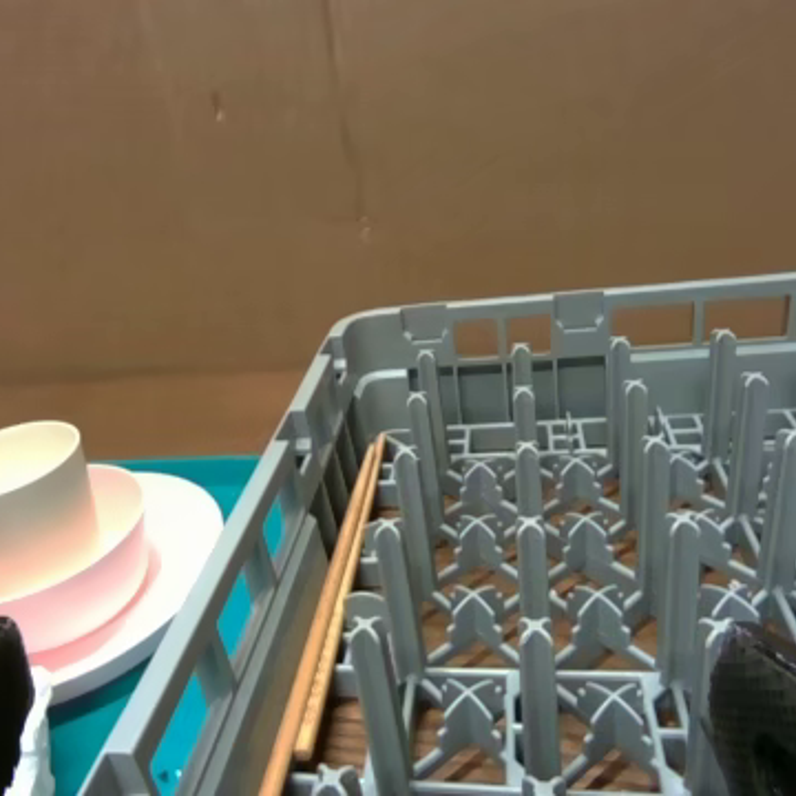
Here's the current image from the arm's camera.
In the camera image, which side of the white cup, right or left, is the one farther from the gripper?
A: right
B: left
B
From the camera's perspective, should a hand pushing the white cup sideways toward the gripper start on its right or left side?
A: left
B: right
A
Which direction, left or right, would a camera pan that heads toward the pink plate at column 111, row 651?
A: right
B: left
B
